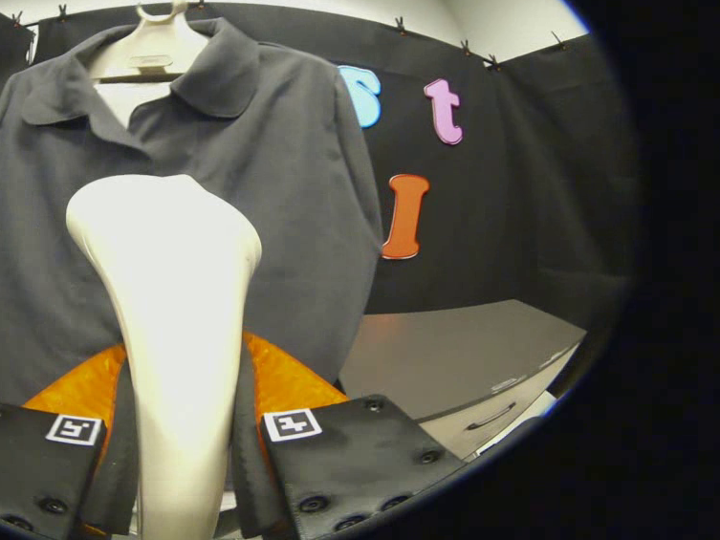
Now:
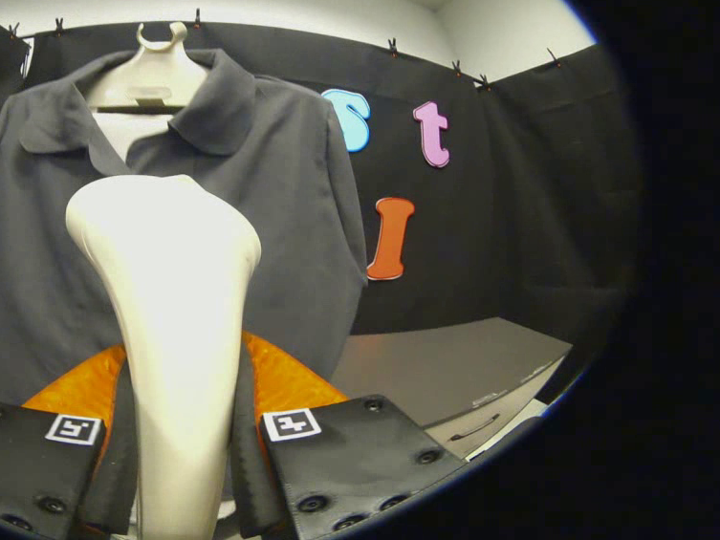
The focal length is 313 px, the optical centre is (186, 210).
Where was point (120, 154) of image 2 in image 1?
[122, 121]
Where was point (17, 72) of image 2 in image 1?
[23, 59]
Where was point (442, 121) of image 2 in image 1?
[453, 99]
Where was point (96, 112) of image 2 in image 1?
[97, 83]
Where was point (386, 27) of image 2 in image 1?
[393, 7]
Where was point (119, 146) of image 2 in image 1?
[120, 114]
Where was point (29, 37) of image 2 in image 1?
[33, 25]
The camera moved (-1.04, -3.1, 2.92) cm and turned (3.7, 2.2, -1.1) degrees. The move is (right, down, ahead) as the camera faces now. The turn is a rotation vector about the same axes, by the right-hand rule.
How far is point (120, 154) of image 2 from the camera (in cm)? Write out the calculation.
Same point in image 1: (122, 121)
Lens distortion: too large to triangulate
Depth ≈ 28.7 cm
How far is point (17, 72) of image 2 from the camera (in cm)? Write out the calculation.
Same point in image 1: (23, 59)
Lens distortion: too large to triangulate
Depth ≈ 110.1 cm
